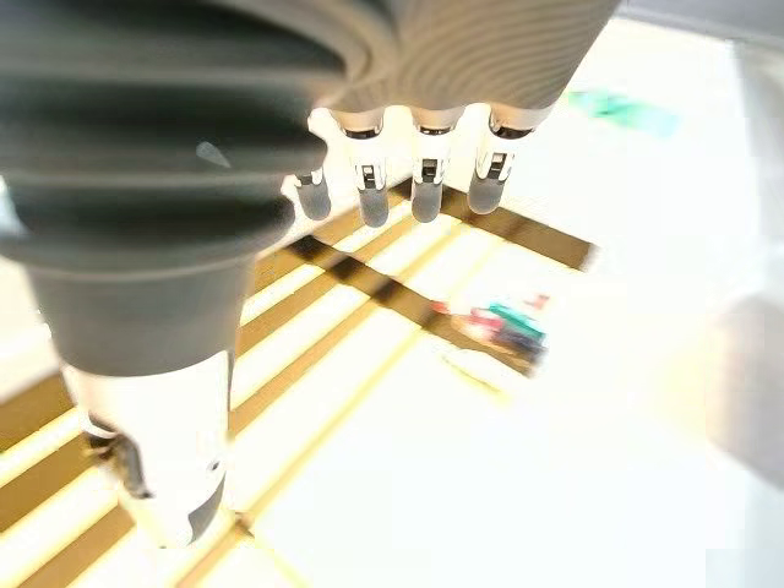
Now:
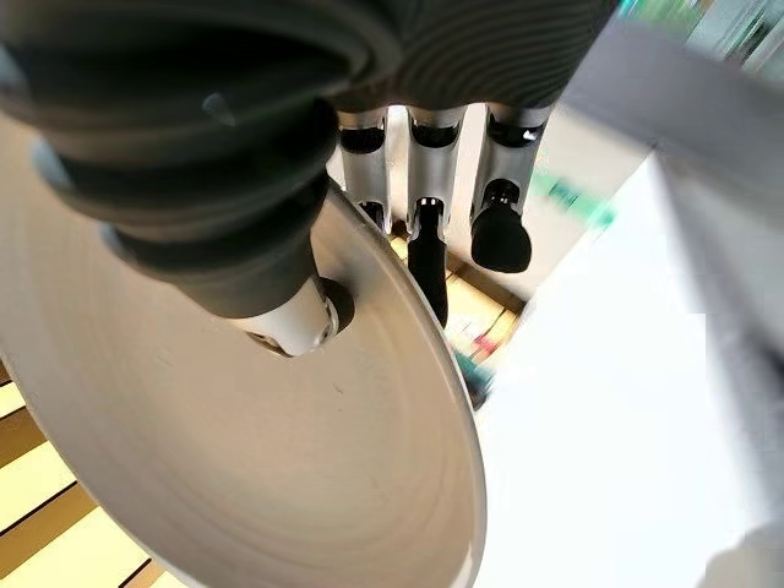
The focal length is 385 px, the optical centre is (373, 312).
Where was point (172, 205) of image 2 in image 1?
on the gripper
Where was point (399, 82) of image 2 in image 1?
on the gripper
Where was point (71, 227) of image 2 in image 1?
out of view
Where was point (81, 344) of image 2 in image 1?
out of view
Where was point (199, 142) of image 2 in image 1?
on the gripper
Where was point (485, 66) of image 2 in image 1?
on the gripper
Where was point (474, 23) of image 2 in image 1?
on the gripper
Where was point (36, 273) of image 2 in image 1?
out of view
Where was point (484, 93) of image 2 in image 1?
on the gripper
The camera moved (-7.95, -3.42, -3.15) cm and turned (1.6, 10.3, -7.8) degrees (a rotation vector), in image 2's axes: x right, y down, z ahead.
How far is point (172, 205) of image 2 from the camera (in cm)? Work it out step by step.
Same point in image 1: it moves with the camera, so can't triangulate
Depth by eye ≈ 5.1 cm
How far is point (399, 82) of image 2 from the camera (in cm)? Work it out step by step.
Same point in image 1: it moves with the camera, so can't triangulate
Depth by eye ≈ 7.5 cm
